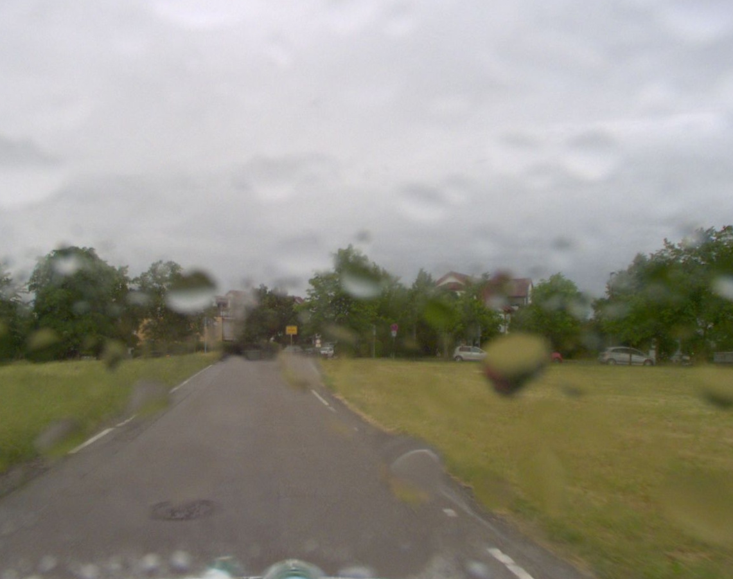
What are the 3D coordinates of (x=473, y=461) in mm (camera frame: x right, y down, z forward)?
(1266, 2117, 7970)

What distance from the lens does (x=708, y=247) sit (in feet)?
170

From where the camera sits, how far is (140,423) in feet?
39.9

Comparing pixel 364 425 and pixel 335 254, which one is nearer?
pixel 364 425

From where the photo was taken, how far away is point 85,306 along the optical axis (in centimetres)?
5112

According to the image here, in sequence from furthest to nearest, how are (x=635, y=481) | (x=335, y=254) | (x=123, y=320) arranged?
(x=123, y=320)
(x=335, y=254)
(x=635, y=481)

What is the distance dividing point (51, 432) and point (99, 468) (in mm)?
3117

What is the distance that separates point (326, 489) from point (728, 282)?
2057 inches

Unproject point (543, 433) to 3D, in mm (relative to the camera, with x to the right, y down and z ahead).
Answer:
(2589, 2173, 9917)

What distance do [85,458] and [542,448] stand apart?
623 centimetres

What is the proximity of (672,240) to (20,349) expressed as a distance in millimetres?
54385

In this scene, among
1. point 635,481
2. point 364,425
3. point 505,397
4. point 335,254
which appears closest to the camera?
point 635,481

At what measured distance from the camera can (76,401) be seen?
35.6 ft

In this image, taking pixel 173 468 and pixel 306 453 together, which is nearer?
pixel 173 468

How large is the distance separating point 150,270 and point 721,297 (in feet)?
155

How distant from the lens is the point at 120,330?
6241 cm

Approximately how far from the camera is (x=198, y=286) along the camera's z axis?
5814 centimetres

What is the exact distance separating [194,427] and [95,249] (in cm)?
4805

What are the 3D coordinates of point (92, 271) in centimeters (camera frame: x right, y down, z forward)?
(-2362, -164, 5068)

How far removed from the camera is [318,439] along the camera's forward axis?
9979 mm

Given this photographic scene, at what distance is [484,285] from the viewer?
70.3m

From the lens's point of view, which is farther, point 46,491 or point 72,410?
point 72,410

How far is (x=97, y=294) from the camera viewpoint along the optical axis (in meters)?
51.1
